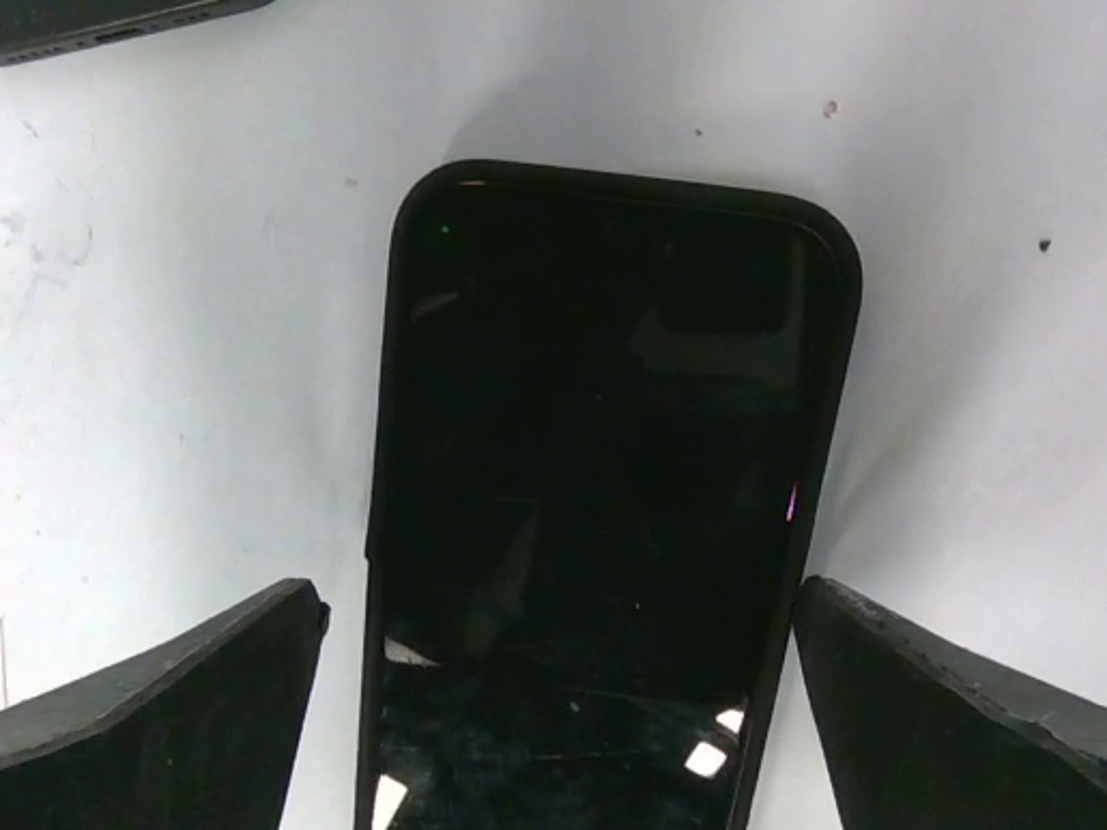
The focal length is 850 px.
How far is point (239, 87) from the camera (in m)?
0.15
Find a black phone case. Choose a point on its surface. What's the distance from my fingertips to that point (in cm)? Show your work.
Where the fingertips would meet: pixel (552, 594), depth ≈ 14.9 cm
Black phone case: pixel (607, 564), depth ≈ 15.5 cm
Forward = object depth - fingertip depth = 15.5 - 14.9 = 0.6 cm
Right of the fingertips ≈ 1.0 cm
Down from the fingertips ≈ -0.5 cm
Distance = √(forward² + right² + down²) = √(0.6² + 1.0² + (-0.5)²) = 1.3 cm
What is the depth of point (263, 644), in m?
0.12
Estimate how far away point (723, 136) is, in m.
0.14
